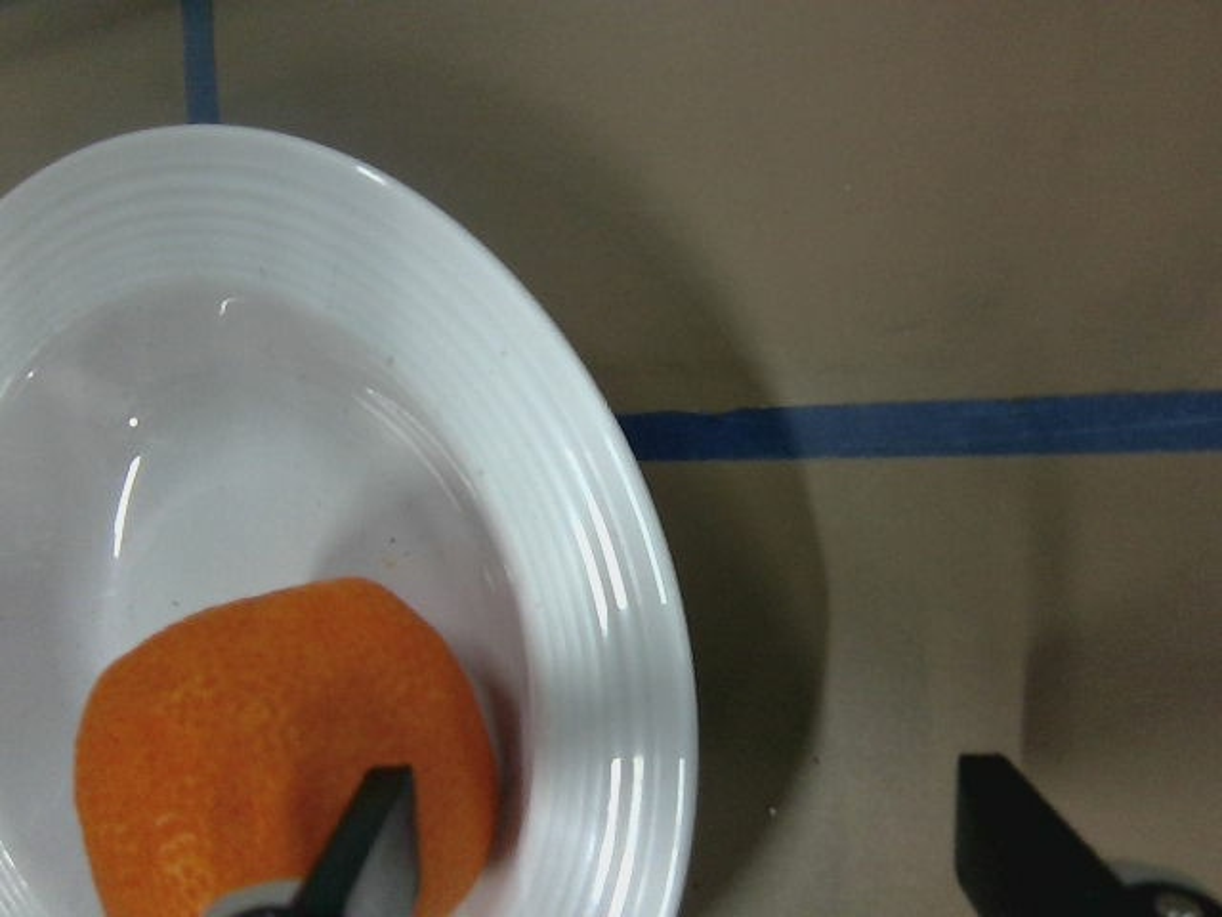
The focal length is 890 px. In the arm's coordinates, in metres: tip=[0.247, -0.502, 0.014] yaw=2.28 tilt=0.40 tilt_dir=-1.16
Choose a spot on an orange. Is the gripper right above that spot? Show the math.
Orange: pixel (231, 736)
Going straight down, the gripper lands at: (680, 778)
Error right in the picture ≈ -0.059 m
Error up in the picture ≈ 0.016 m
Picture right, in the arm's axes = (cos(yaw), sin(yaw)) = (cos(2.28), sin(2.28)) = (-0.651, 0.759)
Picture up, in the arm's axes = (-sin(yaw), cos(yaw)) = (-0.759, -0.651)
Move = error right × picture right + error up × picture up = -0.059 × (-0.651, 0.759) + 0.016 × (-0.759, -0.651) = (0.026, -0.055) m
New position = tip + move = (0.247, -0.502) + (0.026, -0.055) = (0.273, -0.557) m
Distance to move = √(0.026² + (-0.055)²) = 0.061 m
Lined up (within 0.02 m)? 0.061 ≥ 0.02, so no
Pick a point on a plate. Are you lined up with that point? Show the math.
Plate: pixel (277, 381)
Going straight down, the gripper lands at: (680, 778)
Error right in the picture ≈ -0.086 m
Error up in the picture ≈ 0.076 m
Picture right, in the arm's axes = (cos(yaw), sin(yaw)) = (cos(2.28), sin(2.28)) = (-0.651, 0.759)
Picture up, in the arm's axes = (-sin(yaw), cos(yaw)) = (-0.759, -0.651)
Move = error right × picture right + error up × picture up = -0.086 × (-0.651, 0.759) + 0.076 × (-0.759, -0.651) = (-0.002, -0.115) m
New position = tip + move = (0.247, -0.502) + (-0.002, -0.115) = (0.245, -0.617) m
Distance to move = √((-0.002)² + (-0.115)²) = 0.115 m
Lined up (within 0.02 m)? 0.115 ≥ 0.02, so no
